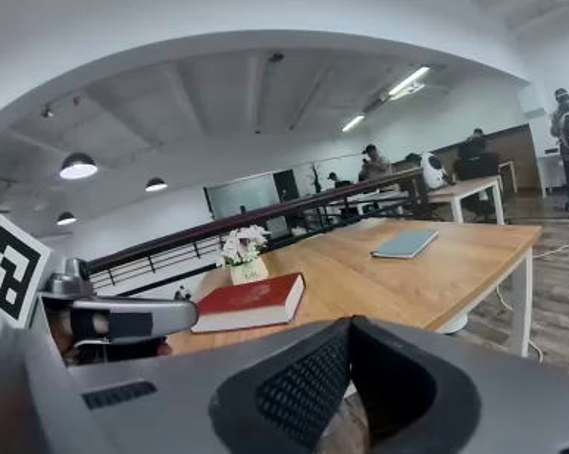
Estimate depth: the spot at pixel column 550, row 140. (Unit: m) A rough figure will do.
Approx. 1.8m.
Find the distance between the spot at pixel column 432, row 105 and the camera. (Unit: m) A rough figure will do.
Approx. 4.2m.
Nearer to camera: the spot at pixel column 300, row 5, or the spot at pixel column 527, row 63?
The spot at pixel column 300, row 5.
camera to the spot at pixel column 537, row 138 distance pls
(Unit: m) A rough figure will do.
Approx. 2.1m.
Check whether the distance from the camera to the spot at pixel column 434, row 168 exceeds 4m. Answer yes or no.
No.
